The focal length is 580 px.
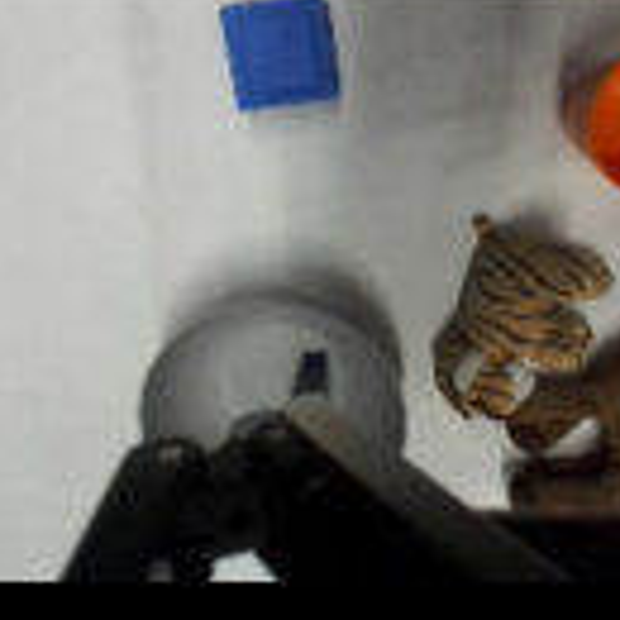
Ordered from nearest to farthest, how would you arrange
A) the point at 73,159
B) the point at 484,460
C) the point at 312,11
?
the point at 312,11
the point at 73,159
the point at 484,460

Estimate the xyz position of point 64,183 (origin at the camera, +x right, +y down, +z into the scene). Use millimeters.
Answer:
(-164, -86, 406)

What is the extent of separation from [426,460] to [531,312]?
0.17m

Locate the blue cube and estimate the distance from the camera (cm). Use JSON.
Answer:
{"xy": [279, 50], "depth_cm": 31.6}

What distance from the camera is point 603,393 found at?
15.21 inches

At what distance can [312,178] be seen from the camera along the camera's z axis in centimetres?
38.7

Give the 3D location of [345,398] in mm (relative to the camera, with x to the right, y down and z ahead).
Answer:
(28, 66, 436)

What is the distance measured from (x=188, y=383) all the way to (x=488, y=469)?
244mm

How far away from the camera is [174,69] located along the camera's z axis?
1.219 ft

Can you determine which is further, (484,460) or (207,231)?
(484,460)

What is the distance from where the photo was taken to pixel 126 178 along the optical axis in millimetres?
400

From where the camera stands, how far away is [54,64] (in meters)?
0.38

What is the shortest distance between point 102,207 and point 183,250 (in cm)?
6.1

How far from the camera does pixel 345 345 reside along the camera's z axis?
413mm

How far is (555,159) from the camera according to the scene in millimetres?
366

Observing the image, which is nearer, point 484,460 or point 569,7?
point 569,7

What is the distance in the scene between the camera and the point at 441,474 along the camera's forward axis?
1.512ft

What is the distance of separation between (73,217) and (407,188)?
0.754ft
